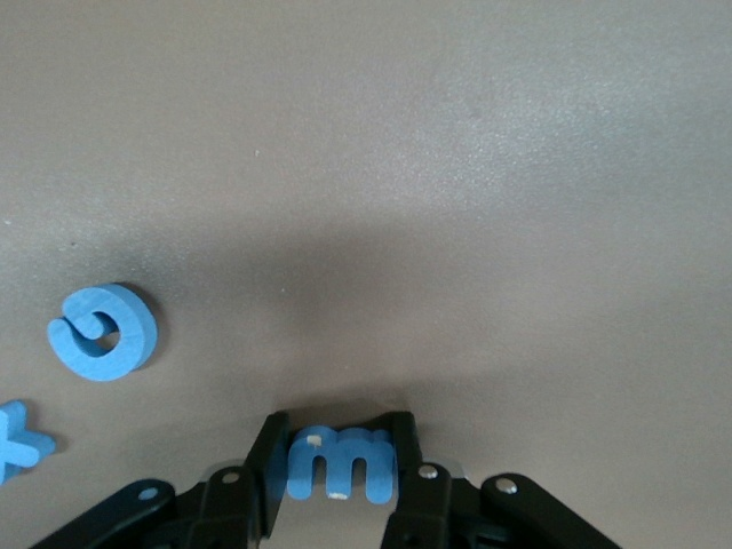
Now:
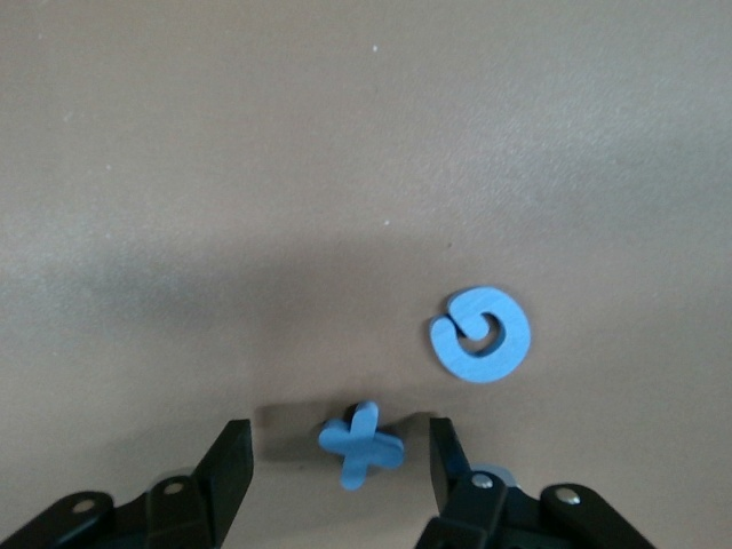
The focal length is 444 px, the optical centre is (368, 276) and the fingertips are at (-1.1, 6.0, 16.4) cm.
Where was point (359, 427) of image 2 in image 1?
out of view
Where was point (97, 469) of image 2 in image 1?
out of view
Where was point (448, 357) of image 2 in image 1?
[67, 356]
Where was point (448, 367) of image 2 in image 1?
[69, 367]
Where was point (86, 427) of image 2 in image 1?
out of view
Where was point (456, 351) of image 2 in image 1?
[75, 350]
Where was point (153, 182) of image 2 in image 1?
out of view
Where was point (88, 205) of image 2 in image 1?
out of view
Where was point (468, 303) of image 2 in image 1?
[78, 303]
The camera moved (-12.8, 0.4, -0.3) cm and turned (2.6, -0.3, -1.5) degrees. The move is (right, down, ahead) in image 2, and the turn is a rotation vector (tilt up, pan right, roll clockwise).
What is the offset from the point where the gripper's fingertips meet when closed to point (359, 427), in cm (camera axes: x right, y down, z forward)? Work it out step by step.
Match in image 1: out of view, so can't triangulate
Depth ≈ 15.3 cm
Right of the camera = (x − centre x) × depth ÷ focal length = (359 − 368) × 15.3 ÷ 444 = -0.3 cm
Down from the camera = (y − centre y) × depth ÷ focal length = (427 − 276) × 15.3 ÷ 444 = 5.2 cm
From the fingertips = (right, down, depth) − fingertips = (-0.3, 5.2, 15.3) − (-1.1, 6.0, 16.4) = (0.8, -0.8, -1.1) cm
Between the fingers? yes
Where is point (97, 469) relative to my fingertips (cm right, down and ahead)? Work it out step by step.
Match in image 1: out of view, so can't triangulate
Depth ≈ 16.4 cm
Right of the camera = (x − centre x) × depth ÷ focal length = (97 − 368) × 16.4 ÷ 444 = -10.0 cm
Down from the camera = (y − centre y) × depth ÷ focal length = (469 − 276) × 16.4 ÷ 444 = 7.1 cm
From the fingertips = (right, down, depth) − fingertips = (-10.0, 7.1, 16.4) − (-1.1, 6.0, 16.4) = (-8.9, 1.1, 0.0) cm
Between the fingers? no
